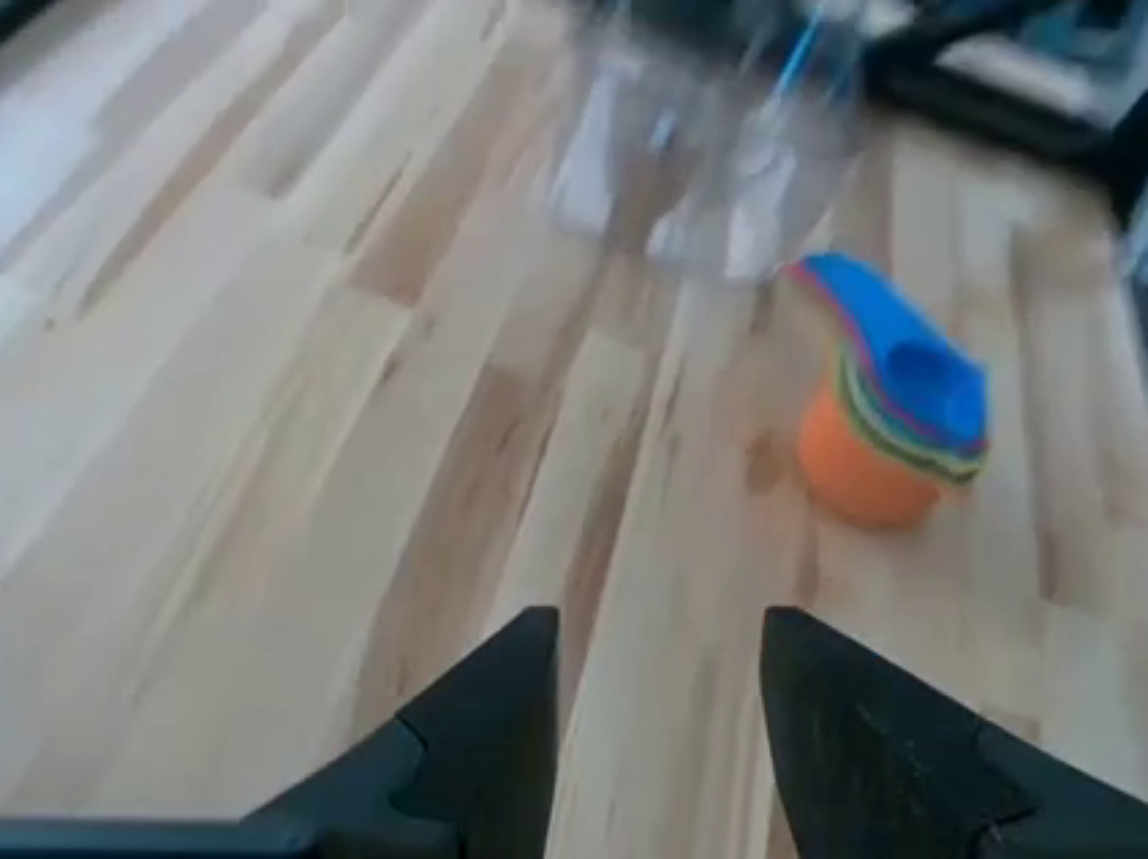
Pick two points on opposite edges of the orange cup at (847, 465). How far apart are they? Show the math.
Actual size: about 7.4 cm
Edge pixels: (801, 421), (910, 524)
Size in pixels = sqrt((910 - 801)^2 + (524 - 421)^2) = 150 px
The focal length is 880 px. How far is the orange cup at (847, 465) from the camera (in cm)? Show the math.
Distance = focal length * actual size / size in pixels = 880 * 7.4 / 150 = 43.4 cm
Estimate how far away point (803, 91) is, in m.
0.660
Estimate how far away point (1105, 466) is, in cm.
52.3
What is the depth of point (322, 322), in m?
0.440
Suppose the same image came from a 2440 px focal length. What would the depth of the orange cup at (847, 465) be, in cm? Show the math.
Distance = focal length * actual size / size in pixels = 2440 * 7.4 / 150 = 120.4 cm
